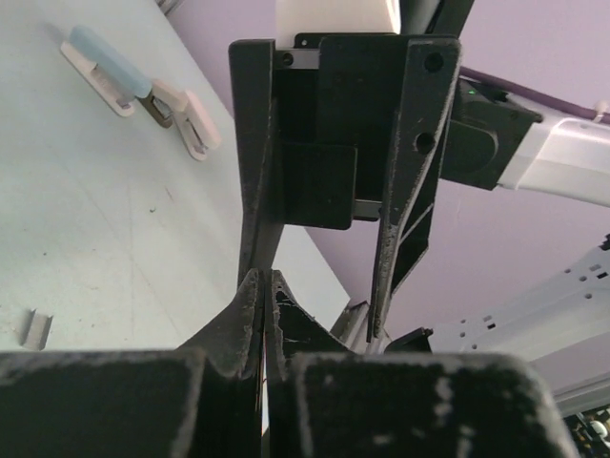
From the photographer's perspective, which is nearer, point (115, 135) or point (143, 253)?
point (143, 253)

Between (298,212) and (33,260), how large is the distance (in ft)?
0.68

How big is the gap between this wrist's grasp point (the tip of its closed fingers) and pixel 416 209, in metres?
0.09

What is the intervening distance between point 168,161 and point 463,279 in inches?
21.44

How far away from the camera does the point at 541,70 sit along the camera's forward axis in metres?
0.66

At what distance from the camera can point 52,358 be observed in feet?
0.10

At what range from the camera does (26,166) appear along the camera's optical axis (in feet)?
1.06

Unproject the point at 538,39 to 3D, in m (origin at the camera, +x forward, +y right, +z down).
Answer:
(0.649, 0.352, -0.286)

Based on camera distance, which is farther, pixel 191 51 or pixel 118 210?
pixel 191 51

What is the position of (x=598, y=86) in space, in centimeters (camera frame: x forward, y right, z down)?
(64.0, 43.0, -21.0)

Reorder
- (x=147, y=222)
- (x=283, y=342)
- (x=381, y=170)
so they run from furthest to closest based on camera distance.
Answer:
(x=147, y=222) > (x=381, y=170) > (x=283, y=342)

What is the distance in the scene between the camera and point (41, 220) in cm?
30.8

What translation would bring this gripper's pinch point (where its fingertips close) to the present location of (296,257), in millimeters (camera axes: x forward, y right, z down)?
(528, 0, 28)

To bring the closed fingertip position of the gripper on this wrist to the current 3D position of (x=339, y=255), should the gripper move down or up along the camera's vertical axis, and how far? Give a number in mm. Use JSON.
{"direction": "down", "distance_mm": 33}

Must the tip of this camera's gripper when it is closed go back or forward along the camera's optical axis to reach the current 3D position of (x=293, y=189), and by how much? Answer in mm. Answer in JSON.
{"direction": "forward", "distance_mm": 73}

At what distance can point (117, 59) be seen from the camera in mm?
456

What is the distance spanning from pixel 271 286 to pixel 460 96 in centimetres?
21.8

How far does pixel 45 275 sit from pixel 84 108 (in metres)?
0.22

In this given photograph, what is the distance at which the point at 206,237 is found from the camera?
48.9 centimetres

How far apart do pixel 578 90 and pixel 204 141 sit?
561mm

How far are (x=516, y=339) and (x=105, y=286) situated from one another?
38.7cm

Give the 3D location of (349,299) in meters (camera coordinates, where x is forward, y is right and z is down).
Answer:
(0.768, 0.080, 0.130)

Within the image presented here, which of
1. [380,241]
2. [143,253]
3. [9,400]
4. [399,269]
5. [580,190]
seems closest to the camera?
[9,400]

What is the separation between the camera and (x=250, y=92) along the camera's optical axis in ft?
0.60

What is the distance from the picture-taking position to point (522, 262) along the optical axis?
720 mm

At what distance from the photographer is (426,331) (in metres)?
0.49

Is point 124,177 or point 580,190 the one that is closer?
point 580,190
